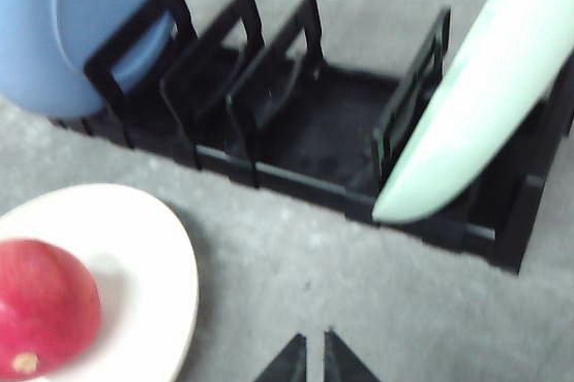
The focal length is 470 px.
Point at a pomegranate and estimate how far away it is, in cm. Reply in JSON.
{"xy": [37, 315], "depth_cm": 23.5}
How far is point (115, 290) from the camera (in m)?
0.310
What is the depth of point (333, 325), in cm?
26.4
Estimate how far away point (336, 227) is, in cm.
29.8
